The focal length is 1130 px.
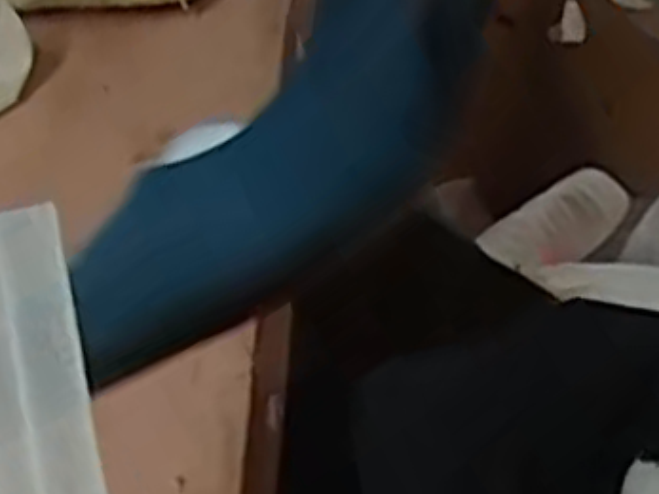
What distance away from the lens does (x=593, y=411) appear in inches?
18.57

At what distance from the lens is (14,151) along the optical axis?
555 millimetres

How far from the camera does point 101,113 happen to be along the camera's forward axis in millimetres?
578

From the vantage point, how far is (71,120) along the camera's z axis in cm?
57.1

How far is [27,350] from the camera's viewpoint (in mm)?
216

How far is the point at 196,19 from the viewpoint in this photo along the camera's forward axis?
62.4cm

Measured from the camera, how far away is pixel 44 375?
0.706 feet

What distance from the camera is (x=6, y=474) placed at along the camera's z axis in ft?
0.719

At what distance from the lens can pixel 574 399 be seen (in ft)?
1.558
